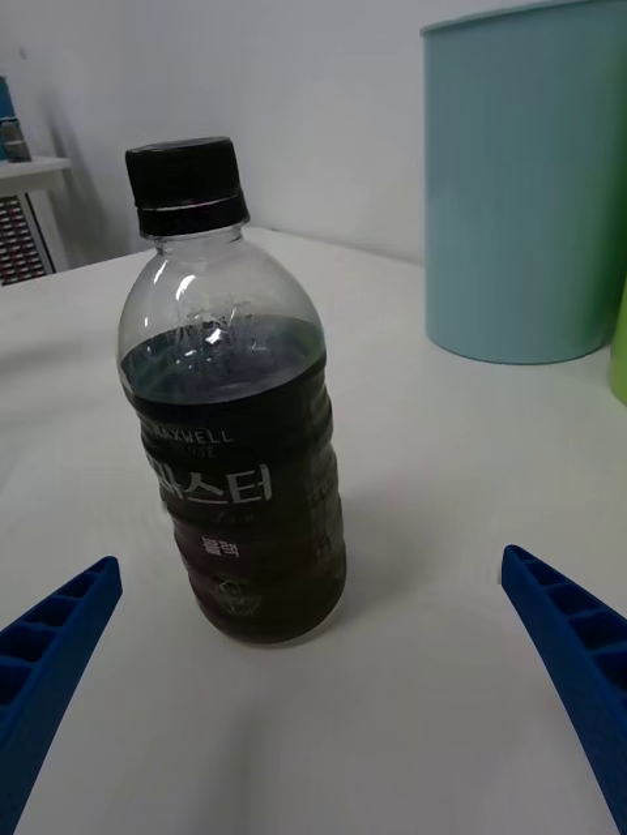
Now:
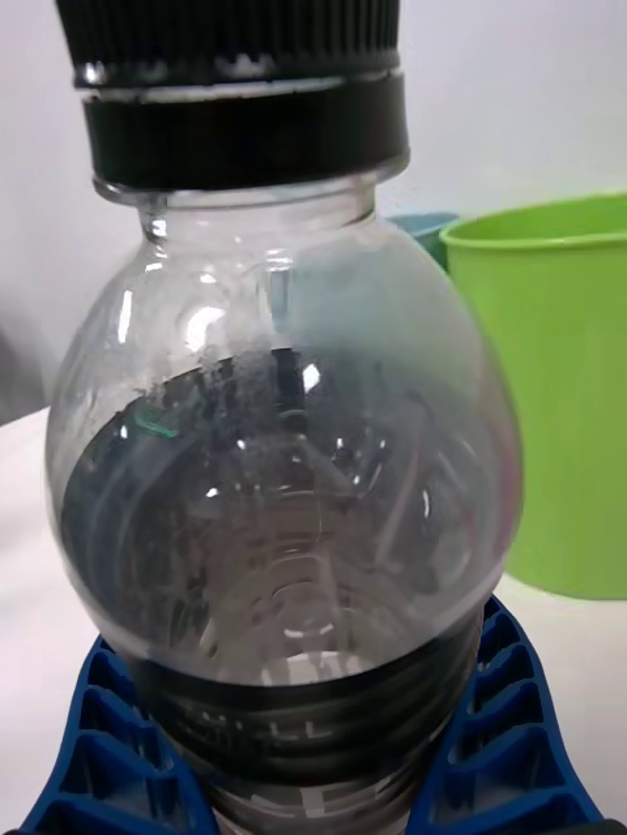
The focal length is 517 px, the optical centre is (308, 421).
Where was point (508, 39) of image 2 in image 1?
out of view
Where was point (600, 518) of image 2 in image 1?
out of view
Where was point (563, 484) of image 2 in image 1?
out of view
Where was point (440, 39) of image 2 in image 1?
out of view
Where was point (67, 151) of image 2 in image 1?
out of view
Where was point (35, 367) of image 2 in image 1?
[128, 222]
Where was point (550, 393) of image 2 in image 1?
out of view
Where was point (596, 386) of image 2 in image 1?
out of view
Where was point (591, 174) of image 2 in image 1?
out of view
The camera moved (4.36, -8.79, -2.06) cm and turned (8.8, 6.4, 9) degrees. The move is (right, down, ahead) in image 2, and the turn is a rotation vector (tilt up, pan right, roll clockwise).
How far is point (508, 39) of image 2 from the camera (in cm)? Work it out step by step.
Match in image 1: out of view, so can't triangulate
Depth by eye ≈ 35.2 cm
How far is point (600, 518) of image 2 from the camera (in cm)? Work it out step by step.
Match in image 1: out of view, so can't triangulate
Depth by eye ≈ 29.7 cm
